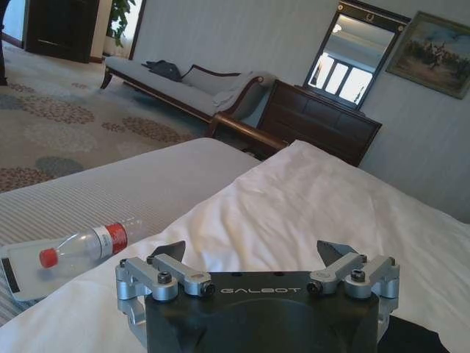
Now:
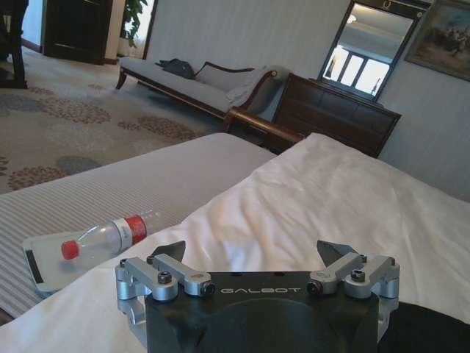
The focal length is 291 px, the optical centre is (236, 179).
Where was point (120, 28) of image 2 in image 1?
[106, 27]
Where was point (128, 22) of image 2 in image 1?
[115, 21]
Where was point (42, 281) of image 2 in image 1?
[18, 290]
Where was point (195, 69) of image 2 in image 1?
[182, 71]
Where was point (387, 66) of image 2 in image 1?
[370, 75]
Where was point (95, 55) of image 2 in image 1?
[80, 53]
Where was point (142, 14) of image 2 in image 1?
[130, 13]
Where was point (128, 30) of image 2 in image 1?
[115, 29]
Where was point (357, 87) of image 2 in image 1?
[341, 95]
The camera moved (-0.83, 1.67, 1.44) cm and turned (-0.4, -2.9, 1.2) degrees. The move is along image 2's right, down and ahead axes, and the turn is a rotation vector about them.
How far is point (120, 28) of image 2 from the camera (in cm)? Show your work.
Same point in image 1: (106, 27)
Lens distortion: small
Corrected for the turn = (106, 27) rotated by (0.4, 2.9, -1.2) degrees = (120, 30)
Disparity in y = 30 - 28 = 2 px, too small to triangulate
Depth: about 418.5 cm
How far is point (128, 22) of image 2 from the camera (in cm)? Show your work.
Same point in image 1: (115, 21)
Lens distortion: small
Corrected for the turn = (115, 21) rotated by (0.4, 2.9, -1.2) degrees = (128, 24)
Disparity in y = 24 - 22 = 2 px, too small to triangulate
Depth: about 438.9 cm
